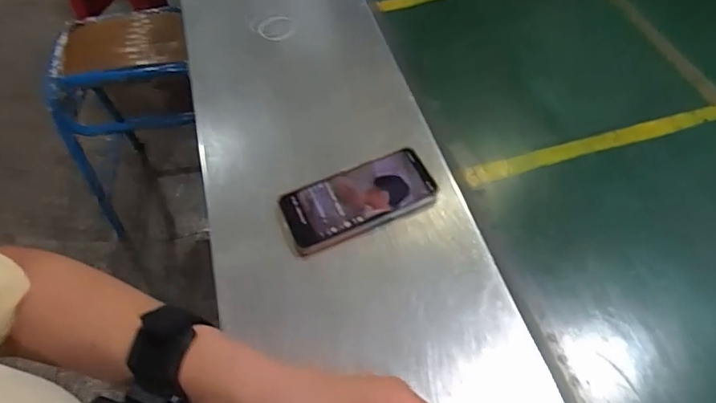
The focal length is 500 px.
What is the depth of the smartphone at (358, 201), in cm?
53.7
